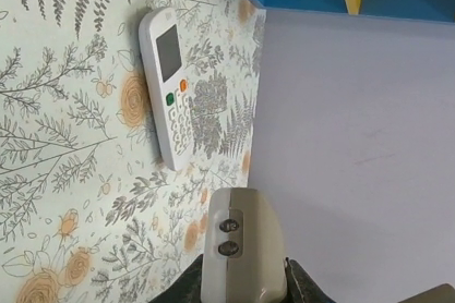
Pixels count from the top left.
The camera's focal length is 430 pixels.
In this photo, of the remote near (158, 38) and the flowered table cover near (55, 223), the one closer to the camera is the flowered table cover.
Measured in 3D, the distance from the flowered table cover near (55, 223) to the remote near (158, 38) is 0.161 metres.
